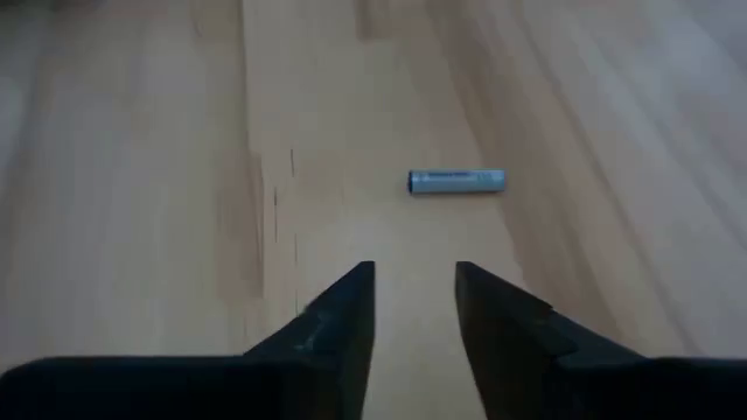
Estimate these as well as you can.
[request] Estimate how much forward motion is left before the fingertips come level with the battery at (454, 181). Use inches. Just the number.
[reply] 2.8
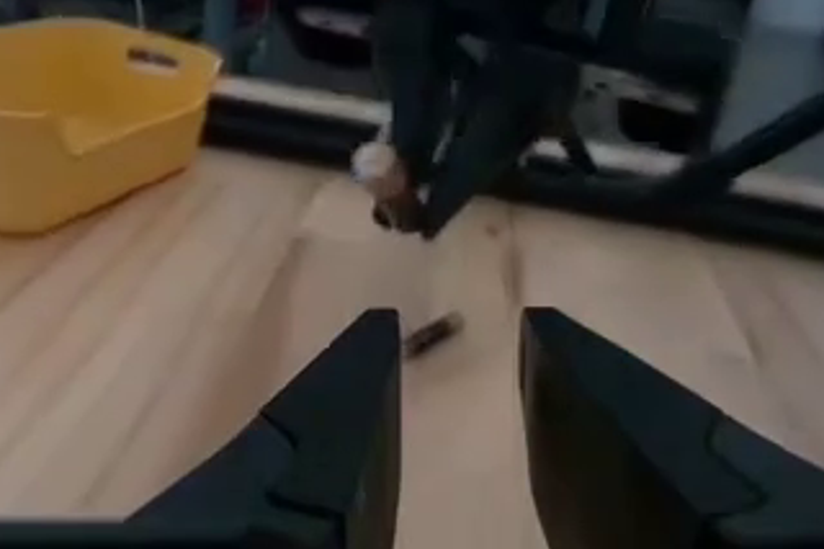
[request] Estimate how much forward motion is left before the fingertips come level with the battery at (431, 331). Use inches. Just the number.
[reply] 11.7
